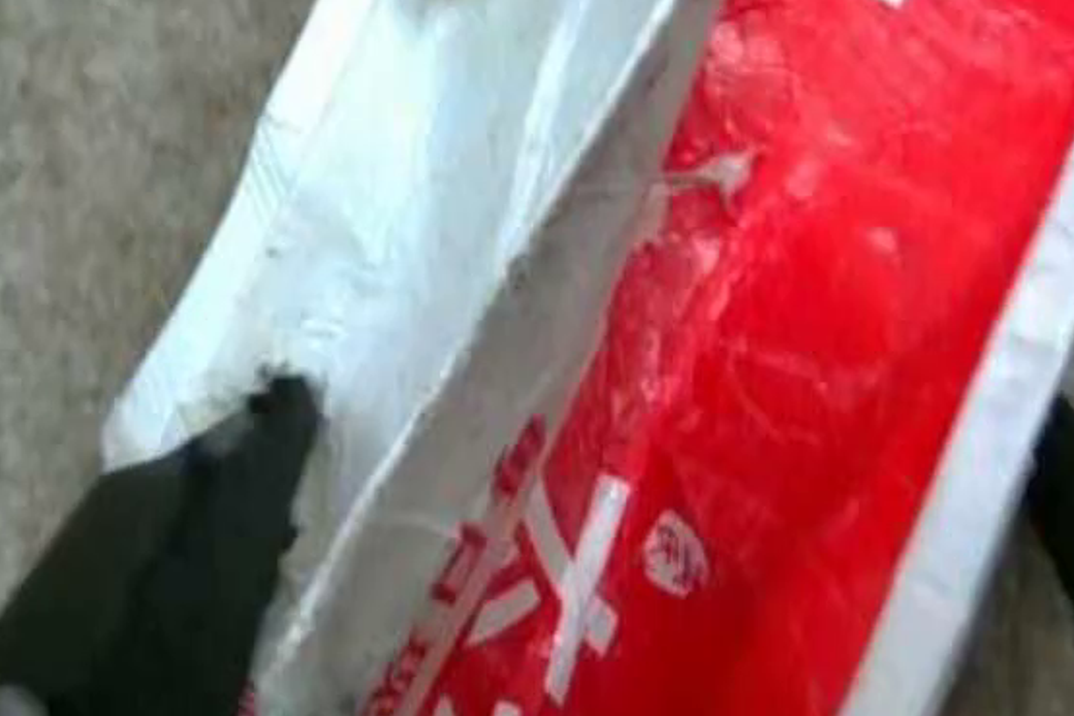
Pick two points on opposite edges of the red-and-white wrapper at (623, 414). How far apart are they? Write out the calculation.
Actual span: about 9.3 cm
Opposite edges: (204, 259), (994, 552)
Apparent span = sqrt((994 - 204)^2 + (552 - 259)^2) = 843 px
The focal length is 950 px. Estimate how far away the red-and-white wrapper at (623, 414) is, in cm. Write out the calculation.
Depth = focal length * actual span / apparent span = 950 * 9.3 / 843 = 10.5 cm
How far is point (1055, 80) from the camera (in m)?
0.103
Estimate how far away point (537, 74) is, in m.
0.103
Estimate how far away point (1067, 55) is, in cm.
10.4
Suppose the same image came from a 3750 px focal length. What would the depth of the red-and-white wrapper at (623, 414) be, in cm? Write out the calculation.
Depth = focal length * actual span / apparent span = 3750 * 9.3 / 843 = 41.4 cm
